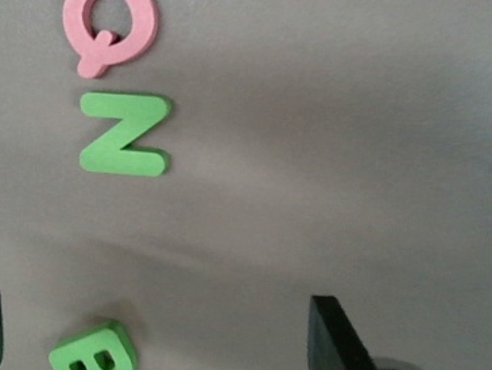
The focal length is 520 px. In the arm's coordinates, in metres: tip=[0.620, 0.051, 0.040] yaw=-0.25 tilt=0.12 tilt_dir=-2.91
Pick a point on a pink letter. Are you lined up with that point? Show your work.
Pink letter: pixel (99, 49)
Where the gripper would land: (173, 265)
Gap right in the image: about -0.023 m
Gap up in the image: about 0.084 m
Image right, in the arm's axes = (cos(yaw), sin(yaw)) = (cos(-0.25), sin(-0.25)) = (0.969, -0.247)
Image up, in the arm's axes = (-sin(yaw), cos(yaw)) = (0.247, 0.969)
Move = gap right * image right + gap up * image up = -0.023 * (0.969, -0.247) + 0.084 * (0.247, 0.969) = (-0.002, 0.087) m
Target = tip + move = (0.620, 0.051) + (-0.002, 0.087) = (0.618, 0.138) m
Length of the move = sqrt((-0.002)^2 + 0.087^2) = 0.087 m
Lined up (within 0.02 m)? 0.087 >= 0.02, so no
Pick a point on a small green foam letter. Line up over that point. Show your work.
Small green foam letter: pixel (99, 358)
Where the gripper would land: (173, 265)
Gap right in the image: about -0.030 m
Gap up in the image: about -0.039 m
Image right, in the arm's axes = (cos(yaw), sin(yaw)) = (cos(-0.25), sin(-0.25)) = (0.969, -0.247)
Image up, in the arm's axes = (-sin(yaw), cos(yaw)) = (0.247, 0.969)
Move = gap right * image right + gap up * image up = -0.030 * (0.969, -0.247) + (-0.039) * (0.247, 0.969) = (-0.039, -0.030) m
Target = tip + move = (0.620, 0.051) + (-0.039, -0.030) = (0.581, 0.021) m
Length of the move = sqrt((-0.039)^2 + (-0.030)^2) = 0.049 m
Lined up before moving (within 0.02 m)? 0.049 >= 0.02, so no
